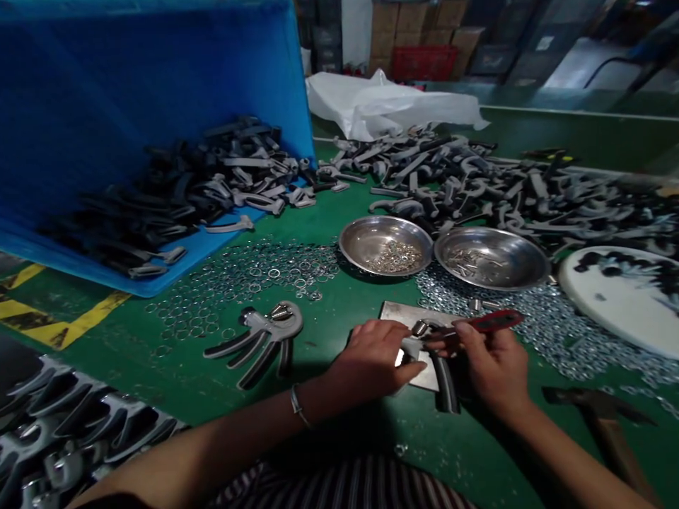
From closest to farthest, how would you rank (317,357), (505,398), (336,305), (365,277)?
(505,398) → (317,357) → (336,305) → (365,277)

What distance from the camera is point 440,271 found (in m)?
0.434

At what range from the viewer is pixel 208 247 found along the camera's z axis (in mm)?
494

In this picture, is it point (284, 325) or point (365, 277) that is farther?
point (365, 277)

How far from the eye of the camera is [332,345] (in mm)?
349

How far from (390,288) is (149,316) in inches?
17.52

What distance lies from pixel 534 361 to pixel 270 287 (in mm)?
463

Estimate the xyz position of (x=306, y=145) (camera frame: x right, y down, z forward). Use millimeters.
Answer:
(-87, -380, 598)

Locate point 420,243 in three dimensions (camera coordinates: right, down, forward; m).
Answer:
(0.168, -0.030, 0.462)

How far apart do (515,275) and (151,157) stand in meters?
0.771

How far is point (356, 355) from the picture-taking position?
266 mm

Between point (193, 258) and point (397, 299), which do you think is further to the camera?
point (193, 258)

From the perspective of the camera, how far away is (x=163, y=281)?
1.395 feet

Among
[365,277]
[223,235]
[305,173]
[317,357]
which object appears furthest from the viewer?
[305,173]

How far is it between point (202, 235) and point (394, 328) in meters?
0.483

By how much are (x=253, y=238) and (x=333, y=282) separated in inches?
9.62

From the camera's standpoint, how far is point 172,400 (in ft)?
0.982

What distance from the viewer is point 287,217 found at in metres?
0.575

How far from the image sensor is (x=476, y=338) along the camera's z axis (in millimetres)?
252

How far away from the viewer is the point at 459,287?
411 millimetres

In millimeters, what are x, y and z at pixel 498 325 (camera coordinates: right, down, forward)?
(179, 107, 242)

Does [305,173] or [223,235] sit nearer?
[223,235]

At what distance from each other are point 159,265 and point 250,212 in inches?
10.21
